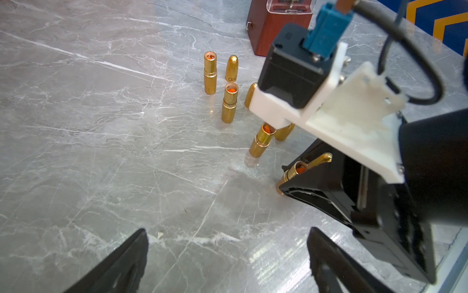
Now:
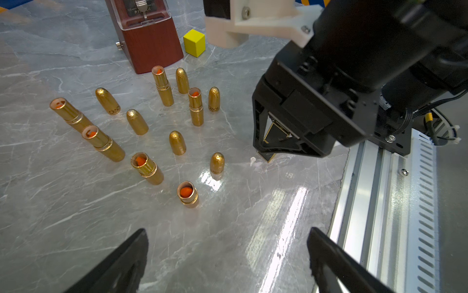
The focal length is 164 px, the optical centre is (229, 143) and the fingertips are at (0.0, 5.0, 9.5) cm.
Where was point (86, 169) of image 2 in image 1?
[201, 118]
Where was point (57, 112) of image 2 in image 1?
[205, 62]
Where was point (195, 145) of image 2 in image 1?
[295, 138]
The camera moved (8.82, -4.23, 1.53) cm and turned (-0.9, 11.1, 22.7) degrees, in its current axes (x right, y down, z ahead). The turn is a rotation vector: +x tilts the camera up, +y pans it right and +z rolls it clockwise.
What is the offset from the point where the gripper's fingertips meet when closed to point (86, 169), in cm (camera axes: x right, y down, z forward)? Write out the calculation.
Match in image 1: (201, 118)
Lens distortion: small
Corrected for the turn = (201, 118) rotated by (0.9, -11.1, -22.7) degrees = (159, 134)
Disparity in x = 159 - 86 = 73 px
Pixels from centre = 159 - 229 = -70 px
Depth = (focal length × move right - pixels from centre × move ahead) / disparity = (164 × 8.82 - (-70) × 1.53) / 73 = (1446.48 - (-107.1)) / 73 = 1553.58 / 73 = 21.3 cm
Right of the camera ≈ -18.4 cm
Down from the camera ≈ 3.2 cm
Offset = (right, down, depth) - fingertips = (-18.4, 3.2, 21.3) - (0.0, 5.0, 9.5) = (-18.4, -1.8, 11.8) cm
Would the fingertips close on that exact spot? no
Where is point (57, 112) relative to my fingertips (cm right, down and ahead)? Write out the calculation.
Match in image 1: (205, 62)
Lens distortion: small
Corrected for the turn = (205, 62) rotated by (0.9, -11.1, -22.7) degrees = (139, 76)
Disparity in x = 139 - 57 = 82 px
Pixels from centre = 139 - 229 = -90 px
Depth = (focal length × move right - pixels from centre × move ahead) / disparity = (164 × 8.82 - (-90) × 1.53) / 82 = (1446.48 - (-137.7)) / 82 = 1584.18 / 82 = 19.3 cm
Right of the camera ≈ -20.2 cm
Down from the camera ≈ -3.5 cm
Offset = (right, down, depth) - fingertips = (-20.2, -3.5, 19.3) - (0.0, 5.0, 9.5) = (-20.2, -8.5, 9.8) cm
Would the fingertips close on that exact spot? no
